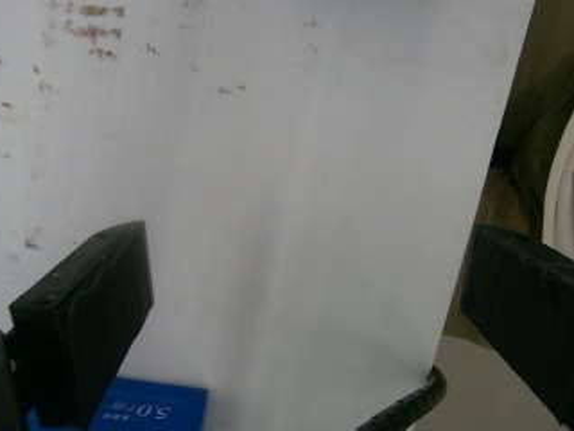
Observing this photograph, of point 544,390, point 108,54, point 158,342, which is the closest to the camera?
point 544,390

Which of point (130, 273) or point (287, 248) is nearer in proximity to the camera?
point (130, 273)

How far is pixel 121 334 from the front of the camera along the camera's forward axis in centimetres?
8.0

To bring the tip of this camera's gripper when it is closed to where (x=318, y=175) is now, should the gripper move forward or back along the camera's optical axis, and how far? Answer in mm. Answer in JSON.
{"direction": "forward", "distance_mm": 117}

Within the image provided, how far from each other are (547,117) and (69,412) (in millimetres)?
416

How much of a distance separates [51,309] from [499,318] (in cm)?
8.7

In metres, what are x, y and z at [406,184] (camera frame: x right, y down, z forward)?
(0.071, -0.019, 0.237)

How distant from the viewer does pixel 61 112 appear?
0.21m

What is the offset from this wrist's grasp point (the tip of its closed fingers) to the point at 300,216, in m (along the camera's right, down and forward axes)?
(0.004, -0.007, 0.119)

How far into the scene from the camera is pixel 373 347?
9.86 inches

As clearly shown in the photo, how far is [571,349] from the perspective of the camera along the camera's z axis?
6.8 cm

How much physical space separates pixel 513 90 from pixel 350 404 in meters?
0.31

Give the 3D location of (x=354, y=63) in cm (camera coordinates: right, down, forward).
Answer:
(3.8, -8.6, 22.3)

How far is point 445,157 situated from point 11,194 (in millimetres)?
255

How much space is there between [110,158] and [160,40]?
0.07 meters

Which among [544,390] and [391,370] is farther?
[391,370]

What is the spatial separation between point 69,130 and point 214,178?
8.6 cm

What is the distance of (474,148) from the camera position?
23.8 cm

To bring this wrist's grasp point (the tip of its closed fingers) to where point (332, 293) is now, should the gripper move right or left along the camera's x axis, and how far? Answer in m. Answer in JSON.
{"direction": "right", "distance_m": 0.024}

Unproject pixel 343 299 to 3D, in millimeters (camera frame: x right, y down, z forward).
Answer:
(35, 52, 244)

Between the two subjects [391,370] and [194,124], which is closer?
[194,124]

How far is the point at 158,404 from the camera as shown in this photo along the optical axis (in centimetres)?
22.2

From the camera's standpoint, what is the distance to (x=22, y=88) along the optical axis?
0.681 ft

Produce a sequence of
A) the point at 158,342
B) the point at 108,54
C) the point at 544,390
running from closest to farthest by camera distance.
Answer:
the point at 544,390 < the point at 108,54 < the point at 158,342

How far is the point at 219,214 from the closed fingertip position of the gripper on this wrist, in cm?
12.3

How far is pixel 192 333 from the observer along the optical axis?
23.8 cm

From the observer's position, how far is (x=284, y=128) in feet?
0.74
